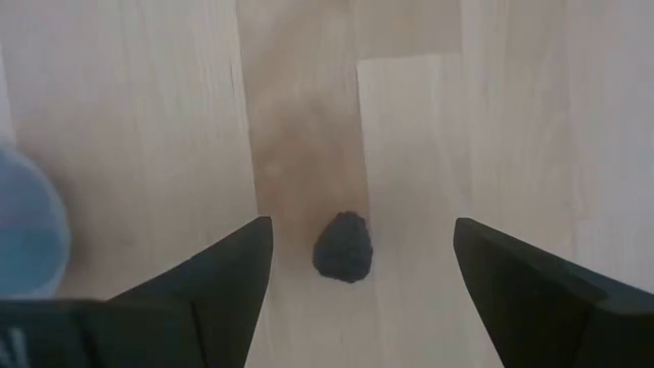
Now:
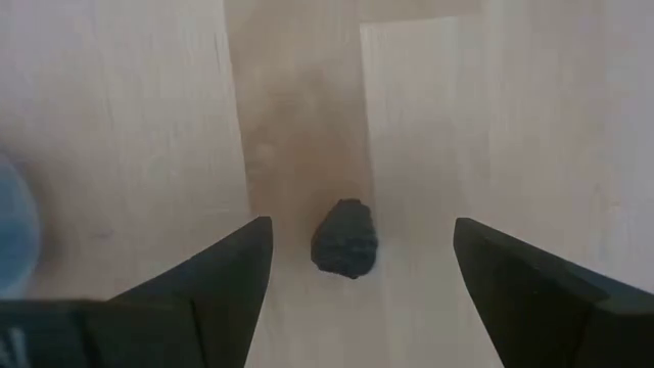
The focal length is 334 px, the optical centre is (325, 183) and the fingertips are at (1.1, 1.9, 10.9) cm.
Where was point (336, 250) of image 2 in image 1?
[335, 257]
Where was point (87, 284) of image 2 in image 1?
[110, 285]
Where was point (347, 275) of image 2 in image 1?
[345, 280]
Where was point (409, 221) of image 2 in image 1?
[401, 230]
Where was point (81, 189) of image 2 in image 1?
[107, 199]
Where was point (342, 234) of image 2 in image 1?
[341, 243]
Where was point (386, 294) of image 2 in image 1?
[382, 298]
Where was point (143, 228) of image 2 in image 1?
[162, 235]
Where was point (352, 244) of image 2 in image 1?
[349, 252]
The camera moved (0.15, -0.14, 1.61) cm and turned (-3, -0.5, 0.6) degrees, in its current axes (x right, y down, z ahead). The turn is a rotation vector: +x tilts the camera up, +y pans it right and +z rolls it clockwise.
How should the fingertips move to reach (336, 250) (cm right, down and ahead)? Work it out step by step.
Same point in image 1: (335, 257)
Lens distortion: small
Without the rotation = (335, 257) rotated by (3, 0.5, -0.6) degrees = (338, 239)
Shift in y = 239 - 250 = -11 px
Pixels from centre = 239 - 183 = 56 px
Depth = (focal length * move down - pixels from centre * move ahead) / shift = (334 * (-0.14) - 56 * 1.61) / (-11) = (-46.76 - 90.16) / (-11) = -136.92 / (-11) = 12.4 cm
Right of the camera = (x - centre x) * depth / focal length = (336 - 325) * 12.4 / 334 = 0.4 cm
Down from the camera = (y - centre y) * depth / focal length = (250 - 183) * 12.4 / 334 = 2.5 cm
From the fingertips = (right, down, depth) - fingertips = (0.4, 2.5, 12.4) - (1.1, 1.9, 10.9) = (-0.7, 0.6, 1.5) cm
Would the fingertips close on that exact spot? maybe
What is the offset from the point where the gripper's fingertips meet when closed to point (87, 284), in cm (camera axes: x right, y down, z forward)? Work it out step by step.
Same point in image 1: (110, 285)
Lens distortion: small
Without the rotation = (110, 285) rotated by (3, 0.5, -0.6) degrees = (118, 268)
Shift in x = 118 - 87 = 31 px
Pixels from centre = 118 - 325 = -207 px
Depth = (focal length * move right - pixels from centre * move ahead) / shift = (334 * 0.15 - (-207) * 1.61) / 31 = (50.1 - (-333.27)) / 31 = 383.37 / 31 = 12.4 cm
Right of the camera: about -9.0 cm
Down from the camera: about 3.8 cm
From the fingertips = (right, down, depth) - fingertips = (-9.0, 3.8, 12.4) - (1.1, 1.9, 10.9) = (-10.1, 1.9, 1.5) cm
Would the fingertips close on that exact spot? no
